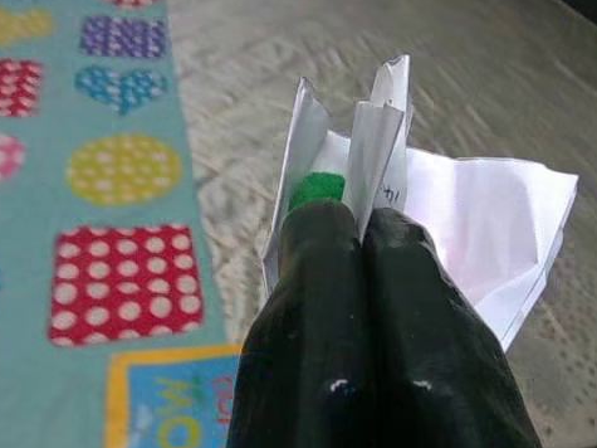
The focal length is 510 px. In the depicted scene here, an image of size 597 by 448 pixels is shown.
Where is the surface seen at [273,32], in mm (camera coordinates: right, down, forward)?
(-49, -375, 982)

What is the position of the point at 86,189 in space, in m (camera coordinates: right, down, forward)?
(-0.243, -0.040, 0.593)

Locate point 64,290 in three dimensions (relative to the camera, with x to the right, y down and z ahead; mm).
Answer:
(-221, 62, 494)

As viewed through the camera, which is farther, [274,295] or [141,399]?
[141,399]

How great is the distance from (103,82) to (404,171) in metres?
0.718

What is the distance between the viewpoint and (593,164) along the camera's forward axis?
87.2cm

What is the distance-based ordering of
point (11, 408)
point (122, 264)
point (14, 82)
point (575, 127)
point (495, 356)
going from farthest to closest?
point (575, 127) → point (14, 82) → point (122, 264) → point (11, 408) → point (495, 356)

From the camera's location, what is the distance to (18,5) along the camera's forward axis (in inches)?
33.19

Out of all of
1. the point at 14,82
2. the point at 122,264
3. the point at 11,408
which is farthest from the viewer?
the point at 14,82

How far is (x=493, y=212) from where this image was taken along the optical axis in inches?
4.96

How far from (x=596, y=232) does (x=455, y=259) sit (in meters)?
0.718

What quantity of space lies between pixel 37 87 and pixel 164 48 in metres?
0.226

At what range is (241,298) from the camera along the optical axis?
1.757ft

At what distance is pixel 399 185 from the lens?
0.131 meters

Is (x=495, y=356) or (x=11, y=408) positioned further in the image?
(x=11, y=408)

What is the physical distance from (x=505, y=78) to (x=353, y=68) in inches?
14.10

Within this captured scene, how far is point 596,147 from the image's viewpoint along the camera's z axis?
91.8 cm

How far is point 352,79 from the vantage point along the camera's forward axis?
0.908m

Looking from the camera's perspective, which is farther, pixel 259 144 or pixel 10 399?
pixel 259 144

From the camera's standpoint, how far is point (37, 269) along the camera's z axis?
0.505 m

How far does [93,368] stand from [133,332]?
4.6 centimetres

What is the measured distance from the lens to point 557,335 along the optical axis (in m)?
0.575

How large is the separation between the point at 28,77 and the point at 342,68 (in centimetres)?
51.5
